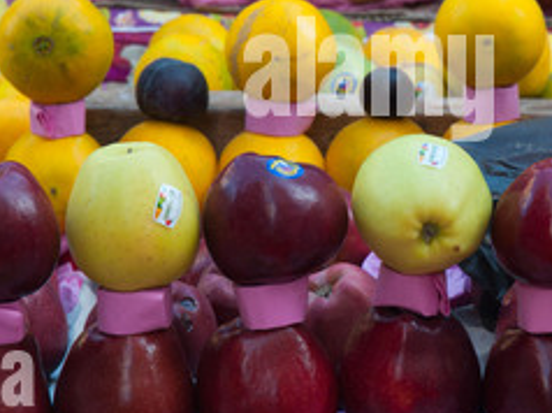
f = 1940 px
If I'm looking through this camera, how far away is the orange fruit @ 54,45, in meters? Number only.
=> 1.32
